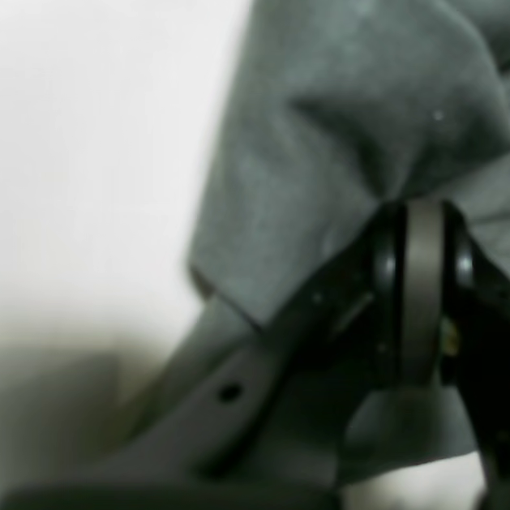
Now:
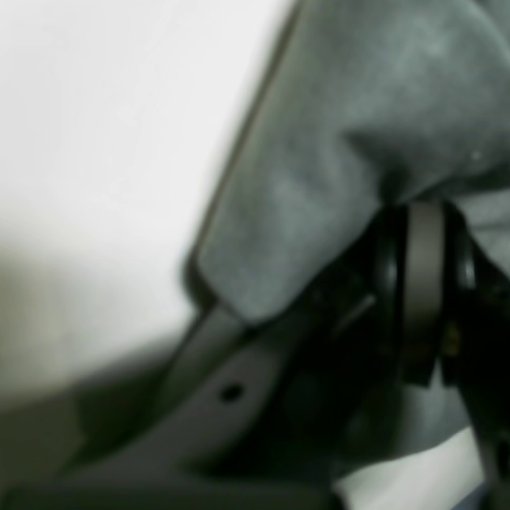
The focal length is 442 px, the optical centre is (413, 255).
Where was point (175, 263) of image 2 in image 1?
moved
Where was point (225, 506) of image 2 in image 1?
on the gripper
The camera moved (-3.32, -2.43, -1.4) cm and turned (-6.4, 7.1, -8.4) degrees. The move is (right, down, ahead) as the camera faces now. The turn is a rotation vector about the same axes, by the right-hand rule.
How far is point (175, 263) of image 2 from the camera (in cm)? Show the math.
In image 1: it moved, so can't triangulate
Depth ≈ 9.9 cm
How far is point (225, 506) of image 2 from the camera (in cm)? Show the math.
In image 1: it moves with the camera, so can't triangulate
Depth ≈ 4.0 cm
